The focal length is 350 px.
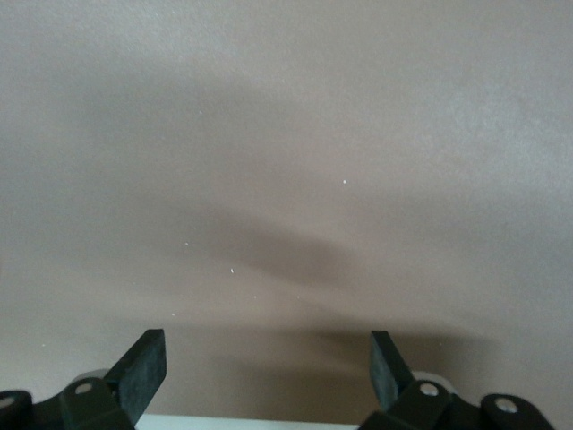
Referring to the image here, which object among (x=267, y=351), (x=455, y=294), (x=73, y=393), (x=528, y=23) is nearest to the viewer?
(x=73, y=393)

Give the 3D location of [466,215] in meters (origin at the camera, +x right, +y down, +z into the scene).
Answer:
(0.104, -0.002, 0.204)

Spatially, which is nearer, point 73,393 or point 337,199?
point 73,393

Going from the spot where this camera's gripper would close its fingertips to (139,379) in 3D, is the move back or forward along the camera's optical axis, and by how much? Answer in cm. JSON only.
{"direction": "back", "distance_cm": 3.8}

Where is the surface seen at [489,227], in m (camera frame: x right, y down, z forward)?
(0.119, 0.005, 0.204)

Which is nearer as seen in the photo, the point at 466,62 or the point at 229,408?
the point at 466,62

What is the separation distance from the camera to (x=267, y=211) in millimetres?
220

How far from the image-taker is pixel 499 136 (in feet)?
0.624

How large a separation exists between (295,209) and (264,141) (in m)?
0.045

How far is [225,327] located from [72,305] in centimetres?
11.9

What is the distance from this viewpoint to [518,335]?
22.0 cm

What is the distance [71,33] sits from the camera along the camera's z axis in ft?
0.674

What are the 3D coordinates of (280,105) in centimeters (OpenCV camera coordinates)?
(-0.5, -6.6, 20.1)

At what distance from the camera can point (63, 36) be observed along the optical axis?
0.207 m

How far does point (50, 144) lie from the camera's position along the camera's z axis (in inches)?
8.94

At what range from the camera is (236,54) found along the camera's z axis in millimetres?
196

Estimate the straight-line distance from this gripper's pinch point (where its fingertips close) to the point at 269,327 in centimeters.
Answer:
8.0

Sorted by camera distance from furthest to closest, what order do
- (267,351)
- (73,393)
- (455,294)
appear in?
(267,351)
(455,294)
(73,393)

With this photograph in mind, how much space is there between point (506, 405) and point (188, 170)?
0.193 m

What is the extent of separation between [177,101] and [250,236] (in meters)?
0.094

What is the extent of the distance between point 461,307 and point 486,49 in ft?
0.495

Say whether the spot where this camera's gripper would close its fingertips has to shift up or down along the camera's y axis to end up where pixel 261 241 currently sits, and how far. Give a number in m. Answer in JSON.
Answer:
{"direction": "up", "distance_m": 0.048}

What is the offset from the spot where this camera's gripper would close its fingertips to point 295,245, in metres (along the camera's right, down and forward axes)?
(0.014, -0.045, 0.059)

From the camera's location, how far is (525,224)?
0.201m

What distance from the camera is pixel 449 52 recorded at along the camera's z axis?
0.597 ft

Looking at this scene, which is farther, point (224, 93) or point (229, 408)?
point (229, 408)

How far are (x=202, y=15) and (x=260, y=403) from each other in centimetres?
26.5
